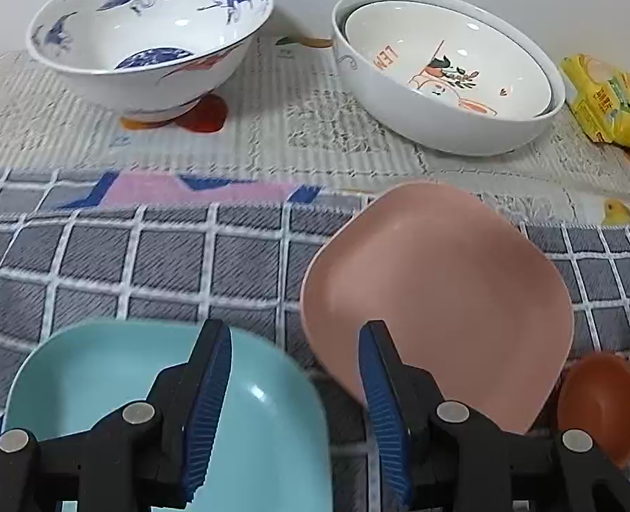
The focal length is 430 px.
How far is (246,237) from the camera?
0.236m

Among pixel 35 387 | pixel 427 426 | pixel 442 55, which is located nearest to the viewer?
pixel 427 426

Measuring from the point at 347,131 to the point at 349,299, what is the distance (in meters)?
0.145

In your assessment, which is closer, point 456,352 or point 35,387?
point 35,387

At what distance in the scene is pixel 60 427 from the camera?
6.62 inches

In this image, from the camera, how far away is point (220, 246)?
9.09 inches

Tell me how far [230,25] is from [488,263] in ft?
0.880

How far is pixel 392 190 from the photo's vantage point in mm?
243

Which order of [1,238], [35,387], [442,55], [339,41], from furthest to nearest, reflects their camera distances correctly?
[442,55] → [339,41] → [1,238] → [35,387]

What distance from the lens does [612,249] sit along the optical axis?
0.929ft

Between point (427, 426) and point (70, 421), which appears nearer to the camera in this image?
point (427, 426)

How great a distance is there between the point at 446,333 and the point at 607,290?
14.9 cm

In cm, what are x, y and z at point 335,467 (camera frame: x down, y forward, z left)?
(9.9, 18.3, -1.0)

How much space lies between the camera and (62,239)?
0.704ft

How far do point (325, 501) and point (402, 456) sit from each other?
0.102 meters

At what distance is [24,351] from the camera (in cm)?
18.2

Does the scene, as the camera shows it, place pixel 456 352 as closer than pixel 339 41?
Yes

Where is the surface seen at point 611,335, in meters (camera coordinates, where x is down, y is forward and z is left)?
(0.060, 0.247, -0.210)

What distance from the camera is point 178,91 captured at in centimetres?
24.6

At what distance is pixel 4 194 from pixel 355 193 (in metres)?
0.241

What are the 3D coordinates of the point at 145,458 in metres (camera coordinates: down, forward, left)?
(0.039, 0.070, 0.031)

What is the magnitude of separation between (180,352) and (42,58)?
19.7cm

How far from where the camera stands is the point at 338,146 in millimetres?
304
